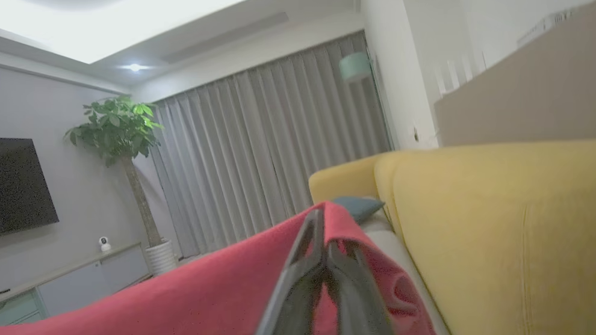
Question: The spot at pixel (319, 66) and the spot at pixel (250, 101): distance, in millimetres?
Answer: 951 mm

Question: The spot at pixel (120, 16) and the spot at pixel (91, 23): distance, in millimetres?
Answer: 240 mm

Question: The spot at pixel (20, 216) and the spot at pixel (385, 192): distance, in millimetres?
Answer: 2655 mm

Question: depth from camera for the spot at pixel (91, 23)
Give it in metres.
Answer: 2.739 m

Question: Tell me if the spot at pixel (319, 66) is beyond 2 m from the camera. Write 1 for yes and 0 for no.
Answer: 1

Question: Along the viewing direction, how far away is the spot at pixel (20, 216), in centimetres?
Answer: 228.4 cm

